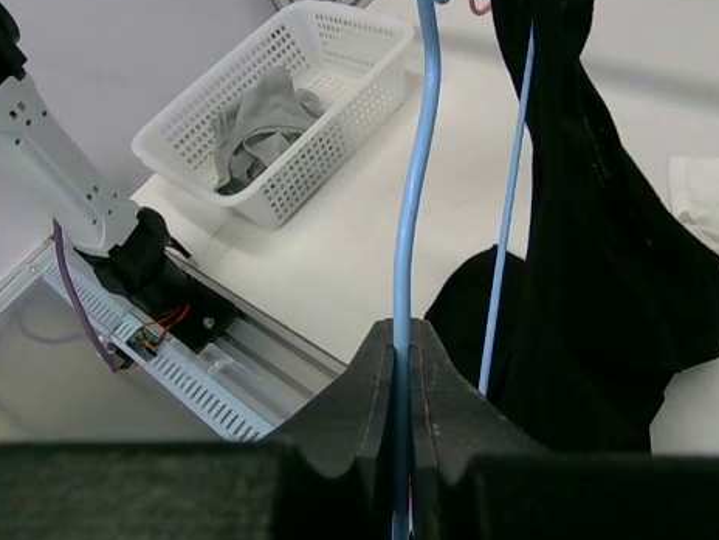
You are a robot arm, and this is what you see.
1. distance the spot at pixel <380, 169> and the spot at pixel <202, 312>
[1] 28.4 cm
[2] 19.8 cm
1
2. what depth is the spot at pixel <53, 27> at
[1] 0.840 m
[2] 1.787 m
1
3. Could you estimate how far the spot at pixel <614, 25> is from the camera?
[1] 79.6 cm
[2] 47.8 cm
1
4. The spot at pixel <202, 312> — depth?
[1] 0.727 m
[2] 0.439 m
1
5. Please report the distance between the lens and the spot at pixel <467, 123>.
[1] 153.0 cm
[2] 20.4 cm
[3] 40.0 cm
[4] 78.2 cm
4
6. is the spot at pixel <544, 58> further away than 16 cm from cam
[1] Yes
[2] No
1
